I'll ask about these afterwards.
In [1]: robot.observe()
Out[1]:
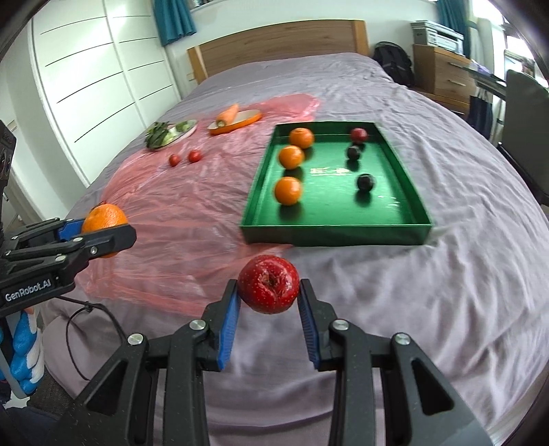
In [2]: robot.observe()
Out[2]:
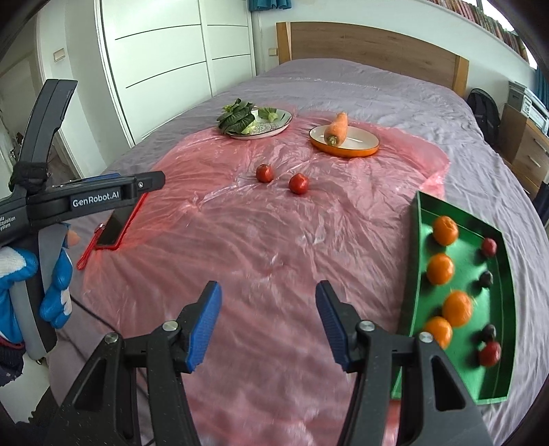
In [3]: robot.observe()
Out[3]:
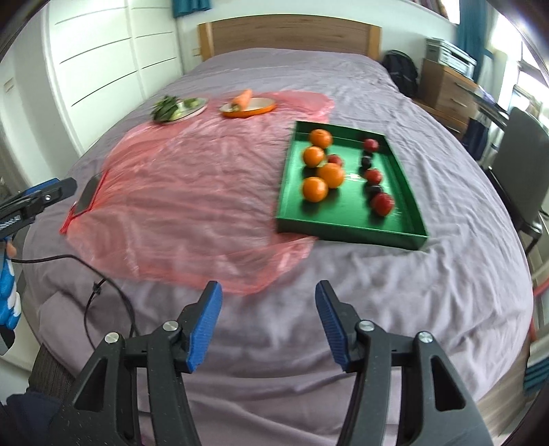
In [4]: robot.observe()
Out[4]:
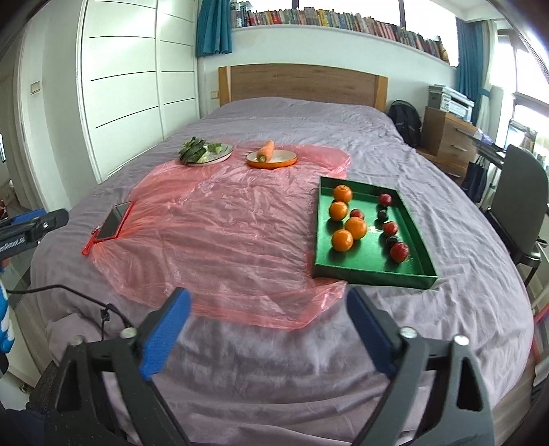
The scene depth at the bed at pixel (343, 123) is 1220 millimeters.
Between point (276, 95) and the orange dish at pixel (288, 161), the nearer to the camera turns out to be the orange dish at pixel (288, 161).
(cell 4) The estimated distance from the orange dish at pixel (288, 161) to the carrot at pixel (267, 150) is 80 millimeters.
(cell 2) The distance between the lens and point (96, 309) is 223 millimeters.
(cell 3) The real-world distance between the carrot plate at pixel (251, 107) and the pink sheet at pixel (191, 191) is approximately 404 millimeters.
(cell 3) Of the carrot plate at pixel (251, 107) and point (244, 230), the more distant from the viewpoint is the carrot plate at pixel (251, 107).
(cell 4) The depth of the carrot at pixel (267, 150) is 656 millimeters.
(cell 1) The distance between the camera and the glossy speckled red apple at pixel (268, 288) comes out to 99 millimeters.
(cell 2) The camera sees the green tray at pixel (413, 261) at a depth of 216 millimeters.
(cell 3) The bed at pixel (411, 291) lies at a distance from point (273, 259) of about 178 millimeters.
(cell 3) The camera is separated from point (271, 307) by 221 millimeters.
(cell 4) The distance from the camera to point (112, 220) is 450 millimeters.
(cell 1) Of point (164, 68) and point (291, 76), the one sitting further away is point (164, 68).
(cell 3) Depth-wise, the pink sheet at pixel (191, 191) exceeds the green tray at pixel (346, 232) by 84 millimeters.
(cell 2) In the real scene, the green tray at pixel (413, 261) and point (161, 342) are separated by 269 millimeters, point to point.
